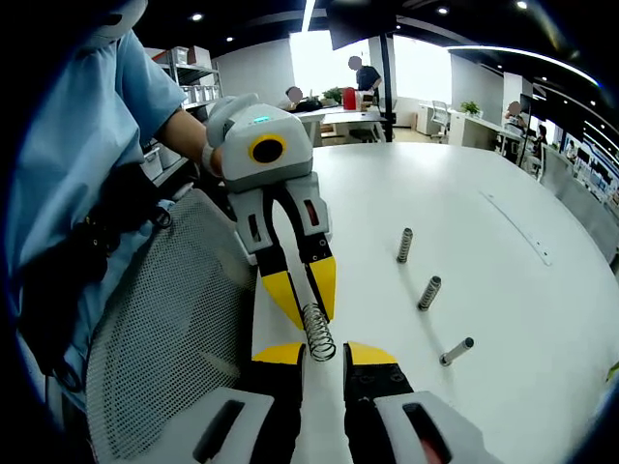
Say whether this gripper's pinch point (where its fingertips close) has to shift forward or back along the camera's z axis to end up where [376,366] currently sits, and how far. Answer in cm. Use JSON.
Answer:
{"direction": "back", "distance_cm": 4.5}

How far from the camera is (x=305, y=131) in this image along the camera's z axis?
138mm

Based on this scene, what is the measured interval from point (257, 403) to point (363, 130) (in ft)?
10.072

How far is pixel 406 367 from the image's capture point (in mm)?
185

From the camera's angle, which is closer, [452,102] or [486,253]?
[486,253]

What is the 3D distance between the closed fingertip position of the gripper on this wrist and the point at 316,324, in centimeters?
1.2

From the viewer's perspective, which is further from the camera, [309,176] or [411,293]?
[411,293]

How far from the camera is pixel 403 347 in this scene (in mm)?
204

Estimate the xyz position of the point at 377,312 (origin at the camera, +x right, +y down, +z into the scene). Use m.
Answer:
(0.076, 0.086, 0.243)

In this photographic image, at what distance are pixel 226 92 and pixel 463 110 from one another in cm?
500.8

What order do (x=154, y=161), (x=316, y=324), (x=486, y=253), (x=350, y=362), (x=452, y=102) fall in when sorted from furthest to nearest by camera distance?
(x=452, y=102), (x=154, y=161), (x=486, y=253), (x=316, y=324), (x=350, y=362)

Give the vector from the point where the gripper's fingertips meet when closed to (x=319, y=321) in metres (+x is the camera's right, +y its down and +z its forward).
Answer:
(-0.003, -0.008, 0.012)

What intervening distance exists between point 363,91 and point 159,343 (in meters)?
3.211

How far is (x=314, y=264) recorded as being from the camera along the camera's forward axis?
0.158 meters

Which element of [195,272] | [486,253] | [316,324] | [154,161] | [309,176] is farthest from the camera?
[154,161]

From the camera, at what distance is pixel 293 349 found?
0.306 ft

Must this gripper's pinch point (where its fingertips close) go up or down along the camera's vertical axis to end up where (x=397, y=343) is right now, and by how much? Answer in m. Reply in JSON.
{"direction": "down", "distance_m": 0.055}

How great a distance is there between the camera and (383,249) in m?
0.321

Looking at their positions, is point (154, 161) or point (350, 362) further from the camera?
point (154, 161)

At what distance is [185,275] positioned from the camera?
22.7 cm

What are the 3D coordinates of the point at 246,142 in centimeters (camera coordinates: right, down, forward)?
(-5.0, -7.2, 12.5)

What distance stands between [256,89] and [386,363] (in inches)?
195.26

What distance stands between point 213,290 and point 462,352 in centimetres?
31.6

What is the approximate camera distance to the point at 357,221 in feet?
1.252

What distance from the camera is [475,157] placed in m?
0.650

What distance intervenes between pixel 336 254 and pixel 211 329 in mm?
217

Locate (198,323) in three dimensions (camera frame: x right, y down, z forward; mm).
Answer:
(-150, 99, 215)
